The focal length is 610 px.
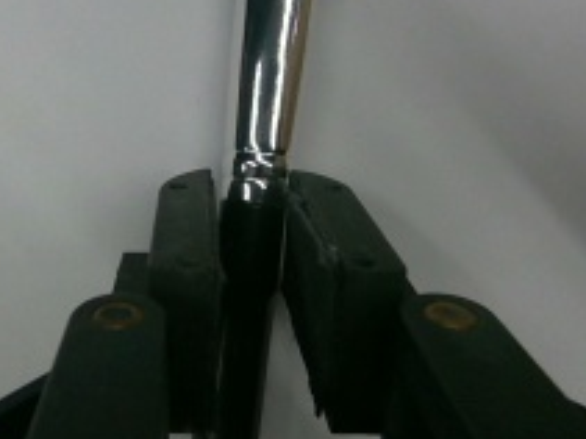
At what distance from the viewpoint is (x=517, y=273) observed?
124 mm

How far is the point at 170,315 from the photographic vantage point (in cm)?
7.1

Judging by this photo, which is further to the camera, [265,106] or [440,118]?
[440,118]

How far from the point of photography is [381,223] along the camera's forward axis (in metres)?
0.12

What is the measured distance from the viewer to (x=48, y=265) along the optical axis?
110 millimetres

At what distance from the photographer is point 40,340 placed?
0.11 m

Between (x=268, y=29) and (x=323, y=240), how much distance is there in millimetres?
33

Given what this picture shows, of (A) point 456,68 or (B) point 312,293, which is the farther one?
(A) point 456,68

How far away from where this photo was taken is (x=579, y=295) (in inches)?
4.98

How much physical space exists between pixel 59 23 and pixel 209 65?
0.099 feet

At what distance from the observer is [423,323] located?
7.0 cm

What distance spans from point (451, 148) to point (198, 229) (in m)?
0.06

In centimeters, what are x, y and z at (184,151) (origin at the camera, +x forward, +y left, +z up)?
(11.4, 2.1, 1.3)

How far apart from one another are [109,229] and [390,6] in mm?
69

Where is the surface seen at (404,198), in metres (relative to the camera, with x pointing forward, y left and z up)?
(0.121, -0.021, 0.004)

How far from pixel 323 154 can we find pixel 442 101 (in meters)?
0.03

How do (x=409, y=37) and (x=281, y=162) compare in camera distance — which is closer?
(x=281, y=162)

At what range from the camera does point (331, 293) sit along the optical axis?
73mm

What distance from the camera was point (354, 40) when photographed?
4.65 inches

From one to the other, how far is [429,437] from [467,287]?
0.199ft

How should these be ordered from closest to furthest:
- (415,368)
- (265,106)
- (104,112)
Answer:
(415,368) < (265,106) < (104,112)

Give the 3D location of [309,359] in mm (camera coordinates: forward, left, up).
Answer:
(81, -2, -18)

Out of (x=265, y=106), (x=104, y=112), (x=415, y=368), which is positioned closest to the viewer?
(x=415, y=368)
